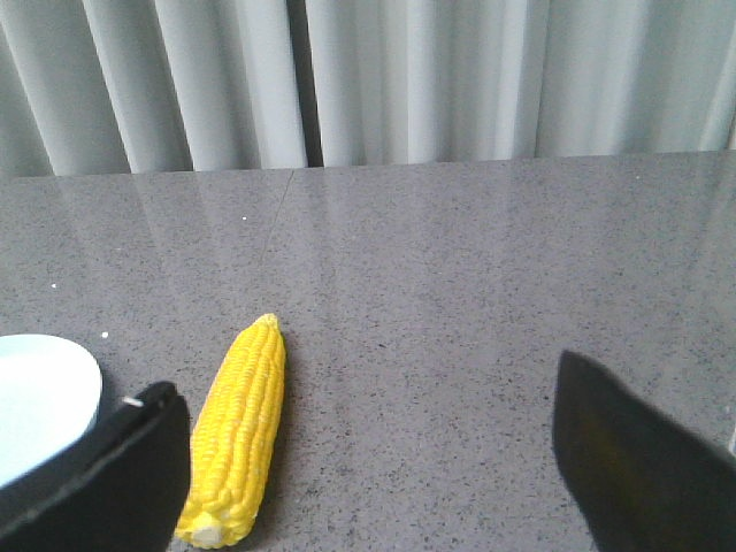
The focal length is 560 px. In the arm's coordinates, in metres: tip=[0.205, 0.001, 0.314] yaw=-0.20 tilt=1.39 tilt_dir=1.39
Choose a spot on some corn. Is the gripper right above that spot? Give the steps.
Corn: pixel (239, 429)
Where the gripper would land: below the picture
Gap right in the picture ≈ -0.089 m
Gap up in the picture ≈ 0.141 m
Picture right, in the arm's axes = (cos(yaw), sin(yaw)) = (cos(-0.20), sin(-0.20)) = (0.980, -0.199)
Picture up, in the arm's axes = (-sin(yaw), cos(yaw)) = (0.199, 0.980)
Move = gap right · picture right + gap up · picture up = -0.089 · (0.980, -0.199) + 0.141 · (0.199, 0.980) = (-0.059, 0.156) m
New position = tip + move = (0.205, 0.001) + (-0.059, 0.156) = (0.146, 0.157) m
Length of the move = √((-0.059)² + 0.156²) = 0.167 m
Lined up (within 0.02 m)? 0.167 ≥ 0.02, so no
